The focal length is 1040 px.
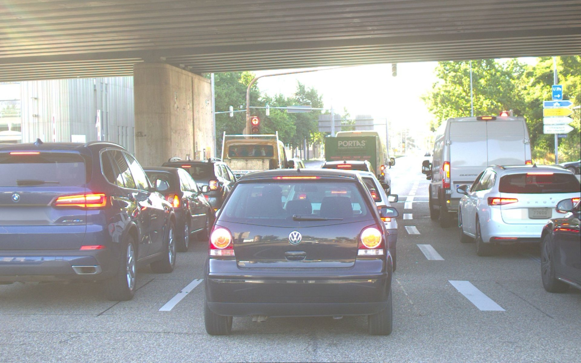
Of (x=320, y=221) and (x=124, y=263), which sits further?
(x=124, y=263)

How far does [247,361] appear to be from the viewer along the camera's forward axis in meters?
7.92

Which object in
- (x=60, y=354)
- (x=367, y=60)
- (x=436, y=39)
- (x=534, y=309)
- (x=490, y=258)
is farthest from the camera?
(x=367, y=60)

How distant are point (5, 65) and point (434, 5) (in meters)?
19.3

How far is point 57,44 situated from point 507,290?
2146cm

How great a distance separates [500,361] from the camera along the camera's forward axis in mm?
7935

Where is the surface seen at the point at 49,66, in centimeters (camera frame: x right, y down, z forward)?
(-882, -410, 3829)

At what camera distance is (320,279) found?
8.42m

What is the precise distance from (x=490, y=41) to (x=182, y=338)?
84.8 feet

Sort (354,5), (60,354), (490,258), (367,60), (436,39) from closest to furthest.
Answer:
(60,354), (490,258), (354,5), (436,39), (367,60)

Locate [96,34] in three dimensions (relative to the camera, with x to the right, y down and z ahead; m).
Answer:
(-5.27, -3.92, 28.43)

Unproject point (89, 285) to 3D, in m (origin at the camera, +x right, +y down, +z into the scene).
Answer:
(-2.15, 1.15, 11.17)

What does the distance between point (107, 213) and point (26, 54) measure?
2438cm

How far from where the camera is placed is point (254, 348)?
8.49m

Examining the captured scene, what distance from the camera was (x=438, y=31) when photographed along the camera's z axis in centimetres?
3011

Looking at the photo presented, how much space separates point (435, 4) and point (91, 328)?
16.5 metres

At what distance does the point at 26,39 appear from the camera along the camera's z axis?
29.0m

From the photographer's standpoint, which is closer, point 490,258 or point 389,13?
point 490,258

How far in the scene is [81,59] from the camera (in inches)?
1422

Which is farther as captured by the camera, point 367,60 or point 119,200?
point 367,60

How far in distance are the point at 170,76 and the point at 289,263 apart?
26644 millimetres

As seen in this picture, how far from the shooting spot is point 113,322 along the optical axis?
391 inches

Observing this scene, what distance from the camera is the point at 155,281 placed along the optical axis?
13.3 m
